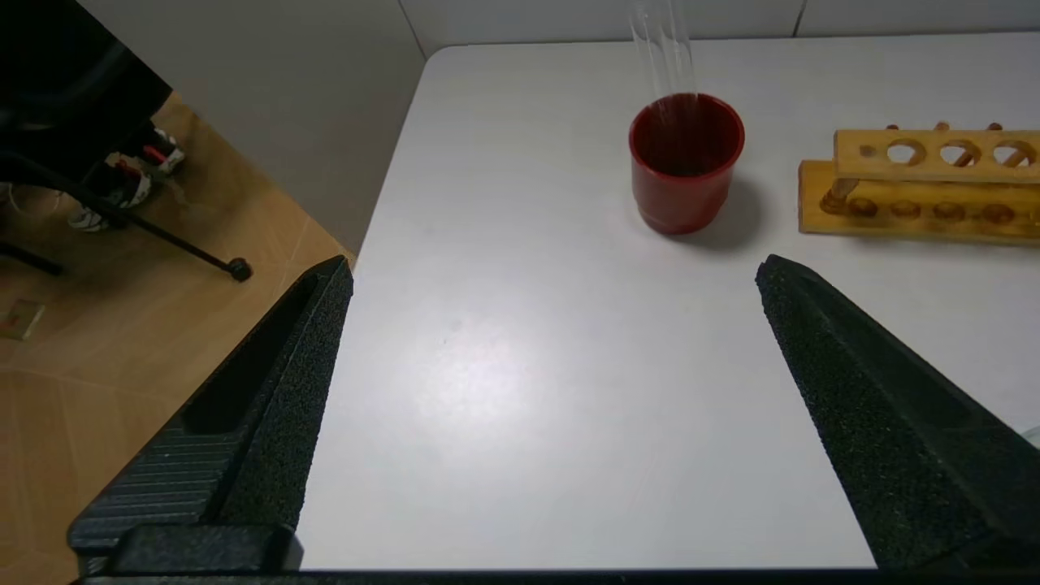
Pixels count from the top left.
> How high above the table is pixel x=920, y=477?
32.9 centimetres
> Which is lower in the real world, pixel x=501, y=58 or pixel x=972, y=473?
pixel x=501, y=58
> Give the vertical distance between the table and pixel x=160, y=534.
35.8 centimetres
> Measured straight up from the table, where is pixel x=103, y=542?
35.9 centimetres
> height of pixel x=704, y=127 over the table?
6.2 centimetres
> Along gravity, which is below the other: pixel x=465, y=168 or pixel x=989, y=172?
pixel x=465, y=168
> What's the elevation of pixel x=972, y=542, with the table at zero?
33.5 centimetres
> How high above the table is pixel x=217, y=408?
34.7 centimetres
